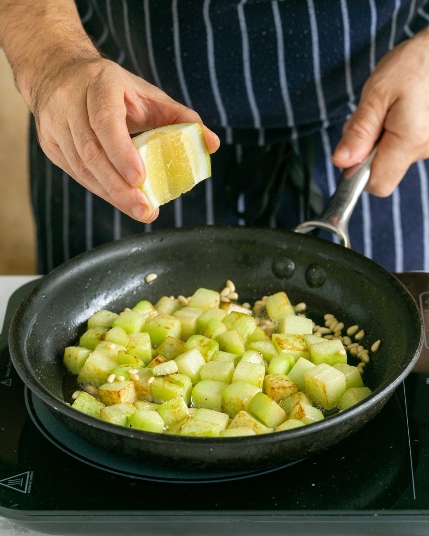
Could you estimate how far the point at <290, 355> is from the camera?
=> 25.5 in
what is distance of the pan rim to the camera
=> 20.3 in
Can you tell me which is farther away, the point at <284, 56> or the diced choko cube at <324, 385>?
=> the point at <284, 56>
Please tell me the depth of the lemon wedge as seen from the camera.
=> 23.7 in
How far away from the viewer does the point at <175, 85> sit?
=> 32.8 in
